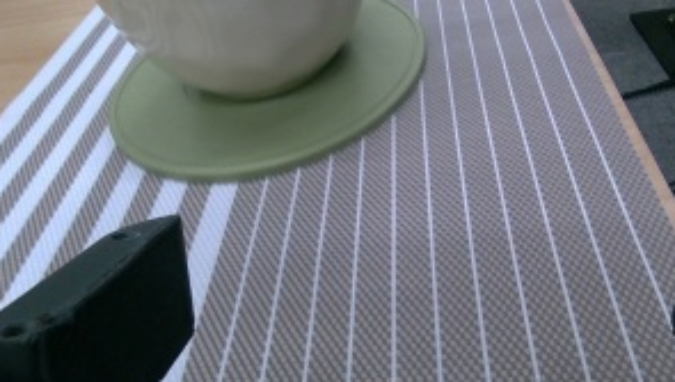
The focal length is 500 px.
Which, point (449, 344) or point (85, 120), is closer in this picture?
point (449, 344)

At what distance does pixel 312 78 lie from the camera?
23.8 centimetres

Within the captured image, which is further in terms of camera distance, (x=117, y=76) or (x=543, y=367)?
(x=117, y=76)

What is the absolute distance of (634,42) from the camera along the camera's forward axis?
1.258m

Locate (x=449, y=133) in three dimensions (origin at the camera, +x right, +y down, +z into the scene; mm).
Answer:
(46, -23, 198)

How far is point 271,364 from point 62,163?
15.7 centimetres

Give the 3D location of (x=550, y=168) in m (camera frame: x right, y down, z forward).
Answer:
(0.077, -0.008, 0.174)

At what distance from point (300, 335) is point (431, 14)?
0.190 meters

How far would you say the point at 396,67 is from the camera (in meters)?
0.231

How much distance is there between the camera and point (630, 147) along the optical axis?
172 mm

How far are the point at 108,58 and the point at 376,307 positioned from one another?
0.244 m

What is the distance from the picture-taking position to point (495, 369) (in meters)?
0.131

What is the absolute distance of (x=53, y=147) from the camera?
254 millimetres

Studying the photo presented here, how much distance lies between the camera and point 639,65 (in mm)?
1193

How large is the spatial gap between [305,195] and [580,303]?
0.340ft

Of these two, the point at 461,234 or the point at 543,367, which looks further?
the point at 461,234

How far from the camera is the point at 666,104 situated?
42.34 inches

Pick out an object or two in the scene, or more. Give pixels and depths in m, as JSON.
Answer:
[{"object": "round green coaster", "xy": [252, 120], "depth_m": 0.226}, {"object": "single cream bowl", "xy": [232, 3], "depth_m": 0.178}]
